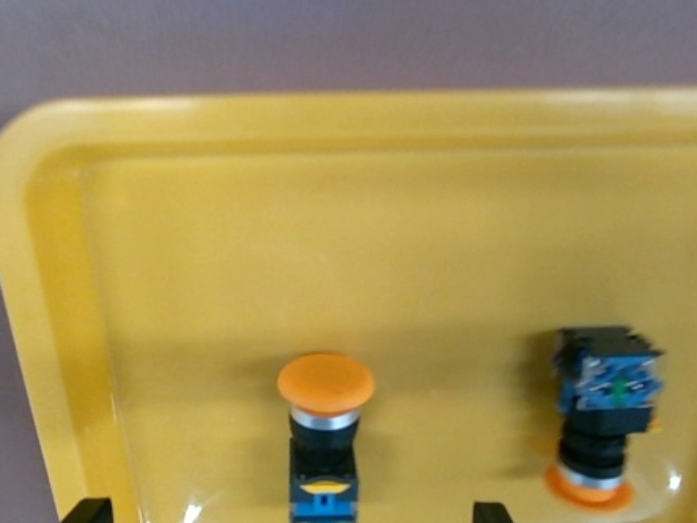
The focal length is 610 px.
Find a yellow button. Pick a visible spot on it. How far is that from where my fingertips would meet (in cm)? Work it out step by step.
Where the fingertips would meet: at (300, 517), depth: about 16.4 cm
Yellow button: at (321, 383), depth: about 24.6 cm
Ahead = object depth - fingertip depth = 24.6 - 16.4 = 8.2 cm
Right of the fingertips: about 0.3 cm
Down from the fingertips: about -2.4 cm
Total distance = sqrt(ahead^2 + right^2 + down^2) = sqrt(8.2^2 + 0.3^2 + (-2.4)^2) = 8.5 cm
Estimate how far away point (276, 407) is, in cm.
27.5
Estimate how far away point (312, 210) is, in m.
0.241
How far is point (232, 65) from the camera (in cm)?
21.8
